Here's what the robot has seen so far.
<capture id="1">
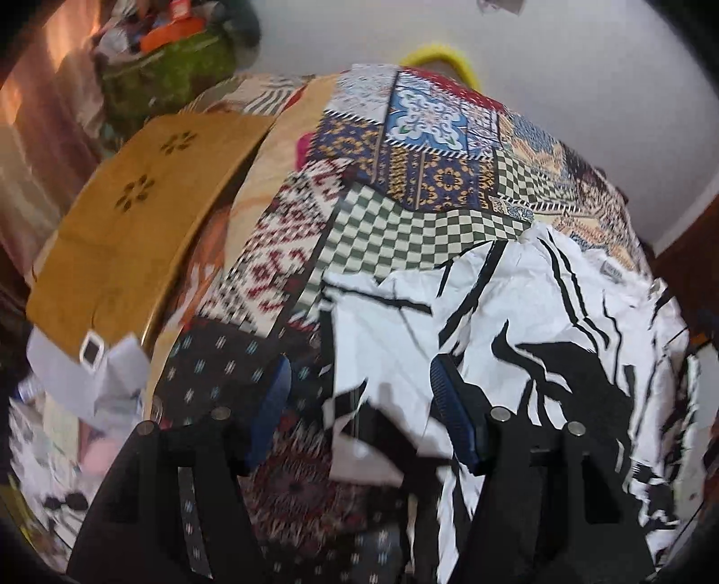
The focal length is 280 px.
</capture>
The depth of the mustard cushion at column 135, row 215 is 0.289 m.
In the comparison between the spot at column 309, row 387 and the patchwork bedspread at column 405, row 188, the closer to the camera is the spot at column 309, row 387.
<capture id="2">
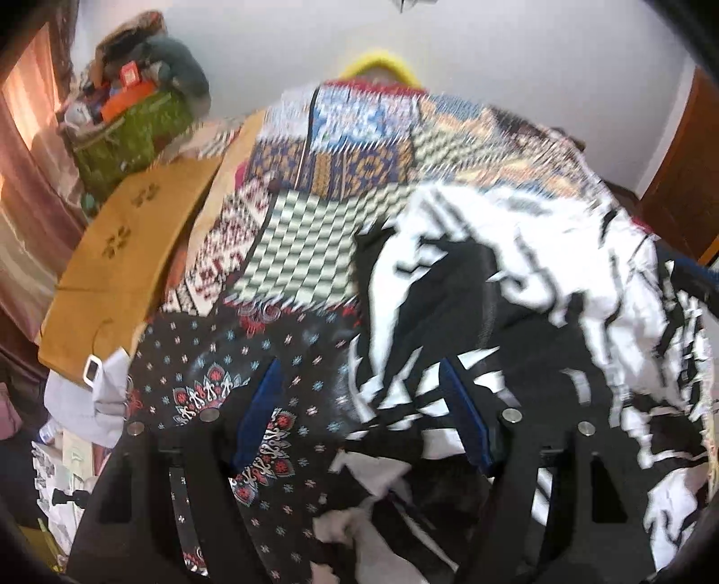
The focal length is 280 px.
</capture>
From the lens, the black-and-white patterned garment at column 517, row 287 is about 0.189 m away.
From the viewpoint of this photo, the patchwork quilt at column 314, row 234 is 0.336 m away.
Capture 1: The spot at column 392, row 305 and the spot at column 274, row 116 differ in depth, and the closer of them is the spot at column 392, row 305.
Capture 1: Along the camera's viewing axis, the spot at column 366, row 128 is 0.364 m out.
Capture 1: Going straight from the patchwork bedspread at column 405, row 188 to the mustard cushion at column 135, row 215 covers 0.389 m.
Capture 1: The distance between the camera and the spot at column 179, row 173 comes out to 0.335 m.
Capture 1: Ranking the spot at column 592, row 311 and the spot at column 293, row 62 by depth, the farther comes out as the spot at column 293, row 62.
